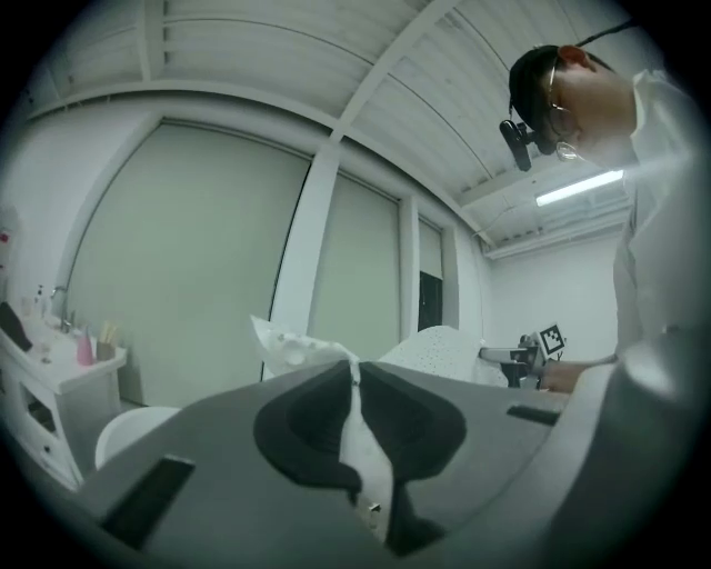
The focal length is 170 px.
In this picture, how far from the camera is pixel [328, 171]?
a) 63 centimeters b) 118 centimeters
b)
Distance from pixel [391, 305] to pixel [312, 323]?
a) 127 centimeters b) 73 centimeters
b)
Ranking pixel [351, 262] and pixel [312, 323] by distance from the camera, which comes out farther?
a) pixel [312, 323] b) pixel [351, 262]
b)
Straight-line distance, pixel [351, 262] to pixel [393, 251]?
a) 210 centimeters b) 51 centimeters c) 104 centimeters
b)
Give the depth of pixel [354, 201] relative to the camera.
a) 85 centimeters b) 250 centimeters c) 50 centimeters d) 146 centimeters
d)
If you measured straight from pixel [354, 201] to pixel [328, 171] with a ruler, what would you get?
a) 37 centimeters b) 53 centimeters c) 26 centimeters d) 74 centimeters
a)
